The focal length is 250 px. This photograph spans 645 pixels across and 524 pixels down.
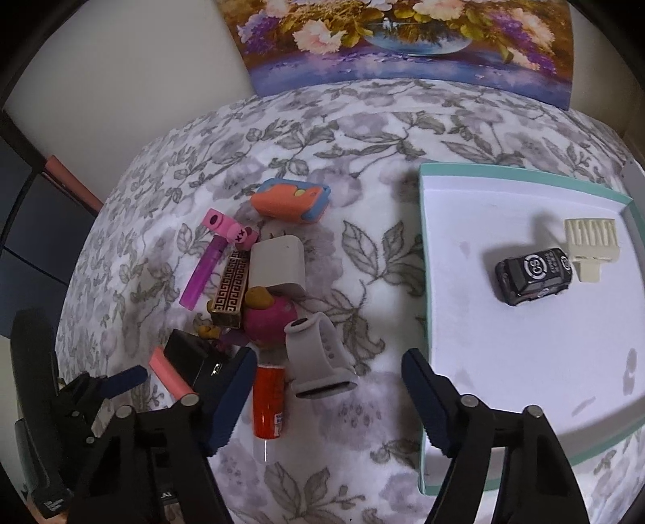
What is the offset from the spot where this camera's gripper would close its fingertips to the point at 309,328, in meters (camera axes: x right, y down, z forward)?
(-0.010, -0.014, -0.006)

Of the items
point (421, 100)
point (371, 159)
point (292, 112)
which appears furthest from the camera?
point (292, 112)

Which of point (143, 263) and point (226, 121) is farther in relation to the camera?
point (226, 121)

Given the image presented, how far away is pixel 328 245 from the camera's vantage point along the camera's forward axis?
0.201m

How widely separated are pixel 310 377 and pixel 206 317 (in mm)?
139

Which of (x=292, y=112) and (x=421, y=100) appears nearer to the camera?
(x=421, y=100)

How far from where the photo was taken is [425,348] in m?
0.152

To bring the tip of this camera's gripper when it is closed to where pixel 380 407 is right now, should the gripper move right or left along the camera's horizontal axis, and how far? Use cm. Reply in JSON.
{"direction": "right", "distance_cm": 3.4}

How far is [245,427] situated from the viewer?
0.162 meters

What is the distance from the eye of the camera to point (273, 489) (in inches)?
5.39

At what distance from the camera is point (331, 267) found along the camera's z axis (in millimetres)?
193

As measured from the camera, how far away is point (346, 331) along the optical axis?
0.171 m

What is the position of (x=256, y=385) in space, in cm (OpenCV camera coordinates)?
(-4.6, 6.6, 14.8)

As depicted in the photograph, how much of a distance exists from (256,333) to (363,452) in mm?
108

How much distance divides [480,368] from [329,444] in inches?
4.47

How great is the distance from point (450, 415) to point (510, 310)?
0.119 meters

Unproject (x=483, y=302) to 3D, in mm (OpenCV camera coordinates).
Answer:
(109, 13, 148)

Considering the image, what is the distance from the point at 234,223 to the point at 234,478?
0.207 meters

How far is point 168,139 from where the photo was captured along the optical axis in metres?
0.455

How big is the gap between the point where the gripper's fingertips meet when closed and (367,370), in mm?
44

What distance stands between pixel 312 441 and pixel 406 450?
0.065 meters

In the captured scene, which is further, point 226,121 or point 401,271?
point 226,121

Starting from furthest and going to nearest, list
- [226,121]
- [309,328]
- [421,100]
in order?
[226,121]
[421,100]
[309,328]

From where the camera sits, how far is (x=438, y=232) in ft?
0.578

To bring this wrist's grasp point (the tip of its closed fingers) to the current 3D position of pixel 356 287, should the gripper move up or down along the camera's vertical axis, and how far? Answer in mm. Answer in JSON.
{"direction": "up", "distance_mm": 34}

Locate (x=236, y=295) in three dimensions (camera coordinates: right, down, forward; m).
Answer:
(-0.062, 0.008, 0.163)

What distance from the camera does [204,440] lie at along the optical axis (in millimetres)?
60
